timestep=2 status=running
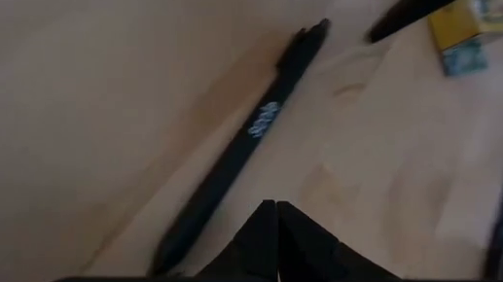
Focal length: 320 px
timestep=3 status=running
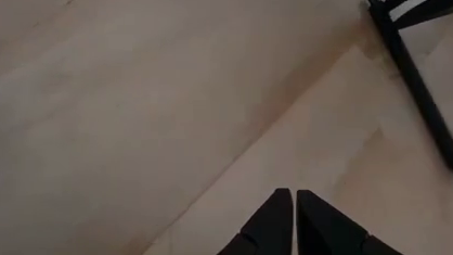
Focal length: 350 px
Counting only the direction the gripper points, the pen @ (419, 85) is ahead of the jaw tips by 145 millimetres.
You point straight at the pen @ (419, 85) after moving 97 millimetres right and 13 millimetres up.
